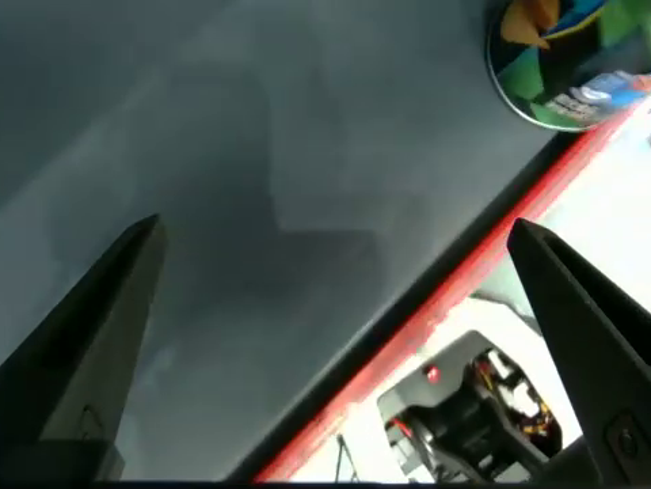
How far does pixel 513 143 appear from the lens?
7.45 inches

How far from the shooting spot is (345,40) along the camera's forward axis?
18.7 centimetres

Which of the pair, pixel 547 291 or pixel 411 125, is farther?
pixel 411 125

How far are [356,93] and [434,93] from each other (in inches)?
1.29

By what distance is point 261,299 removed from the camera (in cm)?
17.3

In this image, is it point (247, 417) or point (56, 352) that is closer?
point (56, 352)

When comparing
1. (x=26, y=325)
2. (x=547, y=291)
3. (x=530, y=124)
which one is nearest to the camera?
(x=547, y=291)

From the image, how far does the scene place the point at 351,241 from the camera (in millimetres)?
178

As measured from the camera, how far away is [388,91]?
0.610 feet

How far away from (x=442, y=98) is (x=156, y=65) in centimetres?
11.8

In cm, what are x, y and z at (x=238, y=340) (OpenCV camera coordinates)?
(-3.4, 3.8, 17.1)

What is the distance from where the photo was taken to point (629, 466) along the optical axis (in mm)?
85

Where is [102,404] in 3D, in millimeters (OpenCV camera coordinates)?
(-46, 33, 88)

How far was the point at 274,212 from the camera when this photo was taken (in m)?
0.177

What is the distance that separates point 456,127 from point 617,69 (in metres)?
0.056

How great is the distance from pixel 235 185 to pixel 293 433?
10.1 cm

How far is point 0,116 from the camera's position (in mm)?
172

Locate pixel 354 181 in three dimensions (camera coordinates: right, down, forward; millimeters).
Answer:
(12, -25, 181)

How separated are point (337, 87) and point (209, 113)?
2.09 inches

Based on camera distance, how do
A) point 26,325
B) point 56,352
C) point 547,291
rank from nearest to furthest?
point 56,352 → point 547,291 → point 26,325

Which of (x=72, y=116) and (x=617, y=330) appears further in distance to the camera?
(x=72, y=116)

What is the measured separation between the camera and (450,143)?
0.186m

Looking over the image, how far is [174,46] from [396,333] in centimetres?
14.8
